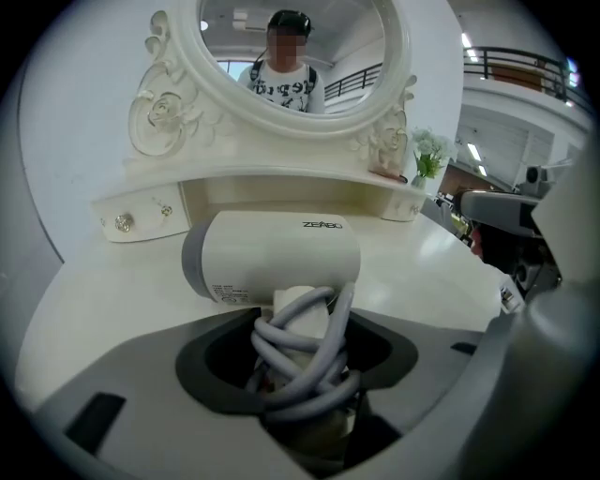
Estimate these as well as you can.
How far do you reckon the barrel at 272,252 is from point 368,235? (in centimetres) My estimate is 22.4 cm.
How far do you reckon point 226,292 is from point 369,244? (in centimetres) My estimate is 22.8 cm.
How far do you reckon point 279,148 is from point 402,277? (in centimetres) My estimate is 31.4 cm.
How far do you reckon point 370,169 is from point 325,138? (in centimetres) My estimate is 16.4 cm.
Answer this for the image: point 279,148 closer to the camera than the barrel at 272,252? no
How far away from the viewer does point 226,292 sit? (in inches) Roughly 3.4 in.
